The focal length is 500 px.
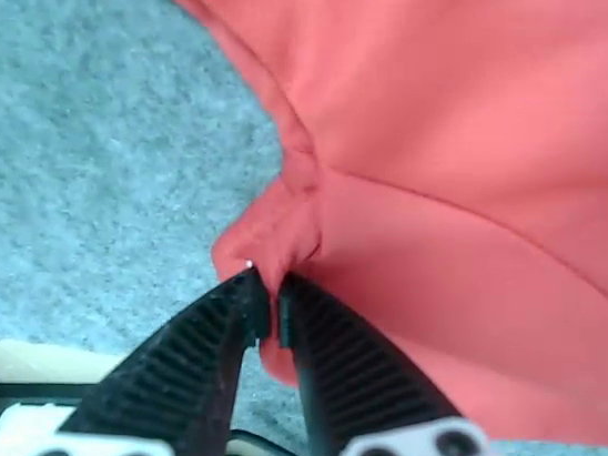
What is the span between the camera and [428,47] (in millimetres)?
95

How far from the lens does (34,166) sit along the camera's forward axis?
0.128 metres

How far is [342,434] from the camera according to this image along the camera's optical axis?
84mm

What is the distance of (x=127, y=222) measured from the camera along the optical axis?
0.135 metres

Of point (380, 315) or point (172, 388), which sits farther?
point (380, 315)

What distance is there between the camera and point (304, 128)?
108 millimetres

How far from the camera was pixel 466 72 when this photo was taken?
0.317 feet

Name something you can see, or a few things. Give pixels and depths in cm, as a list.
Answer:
- red shirt [468,123]: 10.2 cm

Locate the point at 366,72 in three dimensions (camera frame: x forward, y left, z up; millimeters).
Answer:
(99, -12, 31)

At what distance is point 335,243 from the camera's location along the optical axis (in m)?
0.126

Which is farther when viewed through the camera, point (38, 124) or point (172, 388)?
point (38, 124)

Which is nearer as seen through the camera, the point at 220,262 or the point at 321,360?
the point at 321,360

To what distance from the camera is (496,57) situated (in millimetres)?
95

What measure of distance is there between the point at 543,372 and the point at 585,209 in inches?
2.10

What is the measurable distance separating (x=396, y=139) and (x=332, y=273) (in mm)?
42

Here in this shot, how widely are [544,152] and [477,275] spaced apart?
0.036 m

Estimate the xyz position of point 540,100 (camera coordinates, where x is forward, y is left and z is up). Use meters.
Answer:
(0.097, -0.046, 0.025)

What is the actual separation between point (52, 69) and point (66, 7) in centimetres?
1.5
